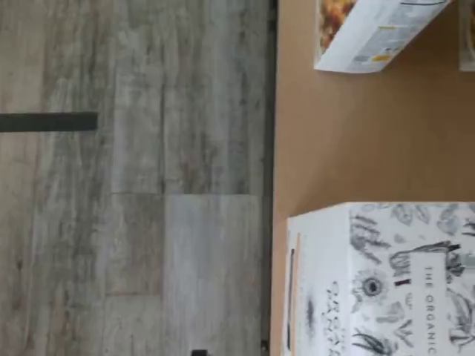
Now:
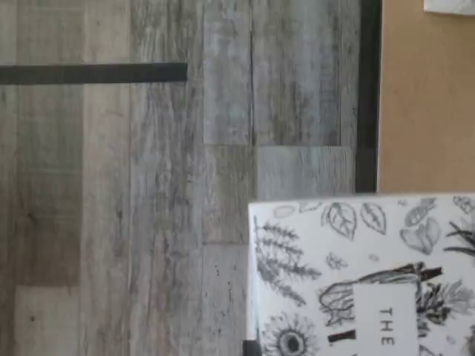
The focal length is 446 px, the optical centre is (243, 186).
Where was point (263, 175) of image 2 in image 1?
[172, 223]
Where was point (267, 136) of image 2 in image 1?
[177, 184]
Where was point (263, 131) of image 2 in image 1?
[173, 179]
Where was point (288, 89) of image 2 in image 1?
[198, 139]
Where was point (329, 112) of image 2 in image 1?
[238, 162]
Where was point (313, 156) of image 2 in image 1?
[222, 203]
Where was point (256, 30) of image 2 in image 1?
[167, 83]
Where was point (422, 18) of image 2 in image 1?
[314, 76]
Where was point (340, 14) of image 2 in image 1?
[247, 71]
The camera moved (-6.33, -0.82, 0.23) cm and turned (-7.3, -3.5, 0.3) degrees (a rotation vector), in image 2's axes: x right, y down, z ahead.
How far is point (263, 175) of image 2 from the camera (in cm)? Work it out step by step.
Match in image 1: (172, 223)
Lens distortion: small
With the camera's turn undone = (172, 223) rotated by (7.3, 3.5, -0.3) degrees = (200, 166)
Shift in x = 200 - 263 = -63 px
Pixels from centre = 200 - 243 = -43 px
Depth = (focal length × move right - pixels from centre × move ahead) / shift = (446 × (-6.33) - (-43) × 0.23) / (-63) = (-2823.18 - (-9.89)) / (-63) = -2813.29 / (-63) = 44.7 cm
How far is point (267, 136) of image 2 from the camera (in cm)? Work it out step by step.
Match in image 1: (177, 184)
Lens distortion: small
With the camera's turn undone = (177, 184) rotated by (7.3, 3.5, -0.3) degrees = (204, 127)
Shift in x = 204 - 267 = -63 px
Pixels from centre = 204 - 243 = -39 px
Depth = (focal length × move right - pixels from centre × move ahead) / shift = (446 × (-6.33) - (-39) × 0.23) / (-63) = (-2823.18 - (-8.97)) / (-63) = -2814.21 / (-63) = 44.7 cm
